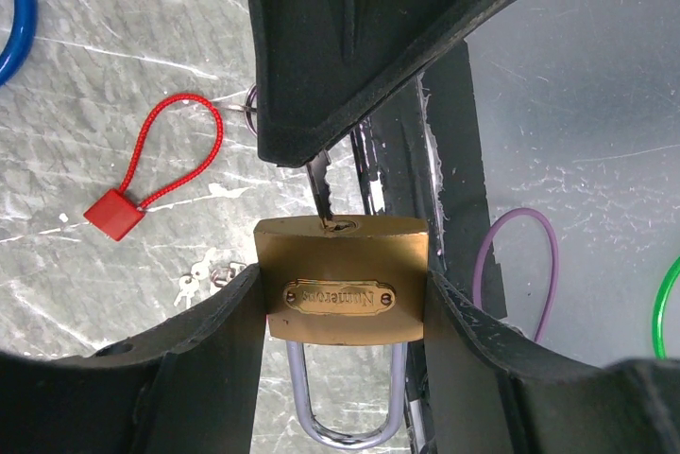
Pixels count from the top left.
If a point cloud filter discards everything nearer than a cutoff distance, which of the small silver key at pixel <189, 284> or the brass padlock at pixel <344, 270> could survive while the other is cut? The small silver key.
If a fog effect that thickens with distance were added to this image, which of the red block at pixel <113, 213> or the brass padlock would stay more clearly visible? The brass padlock.
Of two statements, 'the red block at pixel <113, 213> is left of the centre' and 'the red block at pixel <113, 213> is right of the centre', which is true, the second or the first? The first.
Which way would a fan aimed from the brass padlock at the small silver key at pixel <189, 284> push the air, left or right as seen by the camera? Left.
If the arm carries something sideways from the red block at pixel <113, 213> to the brass padlock, which direction does it move across the picture, left or right? Right.
If the photo were flipped upside down, which of the red block at pixel <113, 213> or the small silver key at pixel <189, 284> would end up nearer the top edge? The small silver key.
